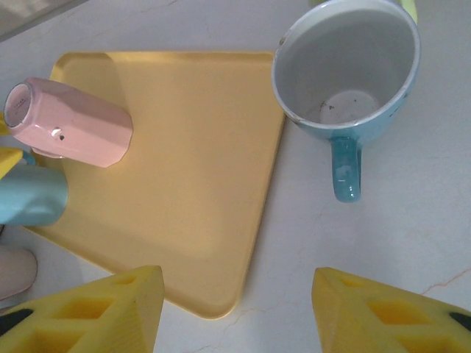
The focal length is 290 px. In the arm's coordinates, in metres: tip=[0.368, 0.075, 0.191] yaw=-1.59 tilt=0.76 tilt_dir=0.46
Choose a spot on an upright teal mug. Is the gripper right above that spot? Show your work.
Upright teal mug: pixel (345, 66)
Where the gripper would land: (318, 251)
Offset right in the picture ≈ 0.035 m
Offset up in the picture ≈ 0.143 m
Picture right, in the arm's axes = (cos(yaw), sin(yaw)) = (cos(-1.59), sin(-1.59)) = (-0.019, -1.000)
Picture up, in the arm's axes = (-sin(yaw), cos(yaw)) = (1.000, -0.019)
Move = offset right × picture right + offset up × picture up = 0.035 × (-0.019, -1.000) + 0.143 × (1.000, -0.019) = (0.142, -0.038) m
New position = tip + move = (0.368, 0.075) + (0.142, -0.038) = (0.510, 0.037) m
Distance to move = √(0.142² + (-0.038)²) = 0.147 m
Lined up (within 0.02 m)? 0.147 ≥ 0.02, so no
